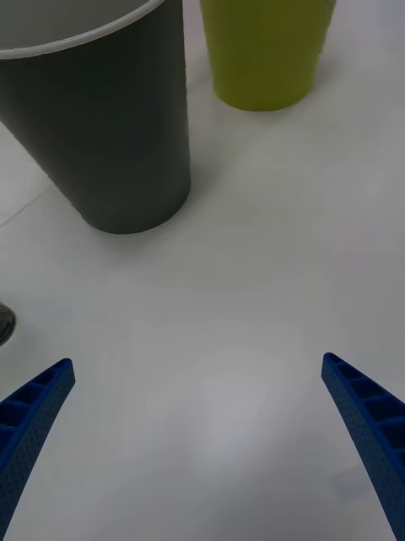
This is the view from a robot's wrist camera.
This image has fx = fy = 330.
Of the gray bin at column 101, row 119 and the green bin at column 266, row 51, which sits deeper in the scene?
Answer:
green bin
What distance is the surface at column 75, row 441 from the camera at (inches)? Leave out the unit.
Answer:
12
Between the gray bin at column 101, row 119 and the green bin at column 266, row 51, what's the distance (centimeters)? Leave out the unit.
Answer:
27
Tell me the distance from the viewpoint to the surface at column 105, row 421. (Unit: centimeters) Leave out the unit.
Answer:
31
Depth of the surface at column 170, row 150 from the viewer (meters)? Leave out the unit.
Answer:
0.33
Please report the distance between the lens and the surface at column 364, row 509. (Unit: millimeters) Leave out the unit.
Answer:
258
